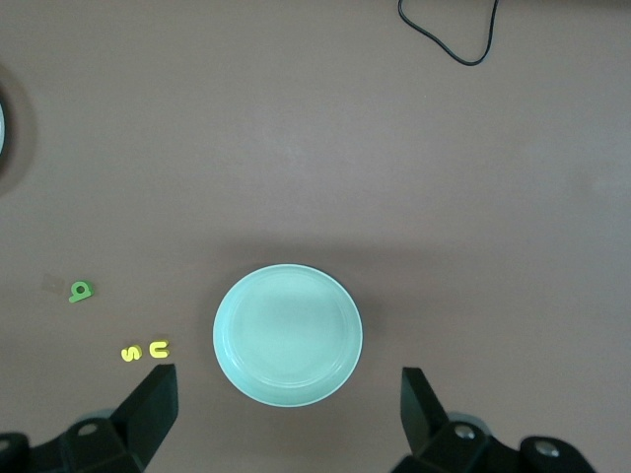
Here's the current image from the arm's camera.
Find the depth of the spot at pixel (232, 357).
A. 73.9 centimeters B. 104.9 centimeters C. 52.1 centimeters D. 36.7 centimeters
C. 52.1 centimeters
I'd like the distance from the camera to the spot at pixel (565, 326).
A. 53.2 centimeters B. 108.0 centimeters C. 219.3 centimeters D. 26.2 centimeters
A. 53.2 centimeters
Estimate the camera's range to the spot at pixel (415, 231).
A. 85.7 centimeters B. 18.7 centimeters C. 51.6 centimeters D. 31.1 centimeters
C. 51.6 centimeters
